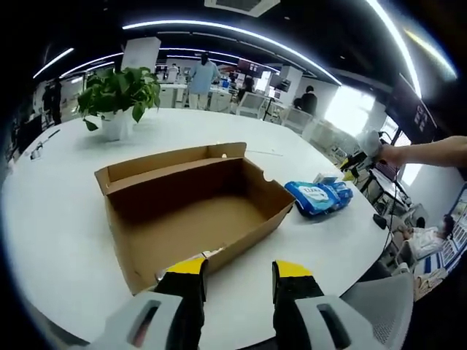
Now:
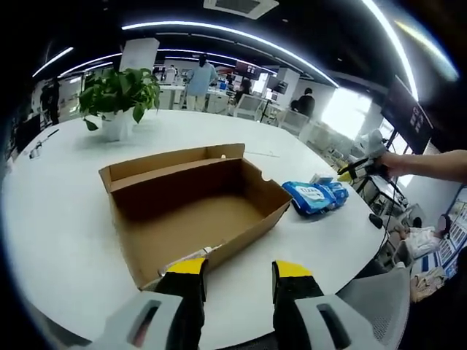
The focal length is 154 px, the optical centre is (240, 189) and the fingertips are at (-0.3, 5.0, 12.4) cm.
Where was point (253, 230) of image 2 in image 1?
[255, 232]
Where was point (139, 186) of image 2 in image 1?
[137, 187]
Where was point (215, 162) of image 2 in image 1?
[216, 162]
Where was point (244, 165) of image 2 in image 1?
[245, 165]
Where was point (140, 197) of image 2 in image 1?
[138, 199]
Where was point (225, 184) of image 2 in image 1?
[227, 184]
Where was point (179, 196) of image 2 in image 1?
[178, 197]
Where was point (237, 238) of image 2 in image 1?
[238, 242]
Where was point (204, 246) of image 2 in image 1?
[203, 250]
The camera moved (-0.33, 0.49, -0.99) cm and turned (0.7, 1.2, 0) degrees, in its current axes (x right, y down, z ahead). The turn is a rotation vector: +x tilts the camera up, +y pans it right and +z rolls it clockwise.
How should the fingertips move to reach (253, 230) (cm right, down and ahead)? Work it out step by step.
Match in image 1: (255, 232)
Lens distortion: small
With the camera's turn undone = (255, 232) rotated by (-0.7, -1.2, 0) degrees = (252, 234)
Shift in y = 234 − 230 = 4 px, too small to triangulate
Estimated depth ≈ 22.5 cm
Right of the camera = (x − centre x) × depth / focal length = (253 − 240) × 22.5 / 154 = 1.9 cm
Down from the camera = (y − centre y) × depth / focal length = (230 − 189) × 22.5 / 154 = 6.0 cm
Offset = (right, down, depth) − fingertips = (1.9, 6.0, 22.5) − (-0.3, 5.0, 12.4) = (2.2, 1.0, 10.1) cm
Would closing now pinch that exact spot? no
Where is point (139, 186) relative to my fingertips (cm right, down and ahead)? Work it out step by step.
Match in image 1: (137, 187)
Lens distortion: too large to triangulate
Estimated depth ≈ 20.8 cm
Right of the camera ≈ -16.2 cm
Down from the camera ≈ -0.6 cm
Offset = (right, down, depth) − fingertips = (-16.2, -0.6, 20.8) − (-0.3, 5.0, 12.4) = (-15.9, -5.6, 8.4) cm
Would closing now pinch that exact spot? no
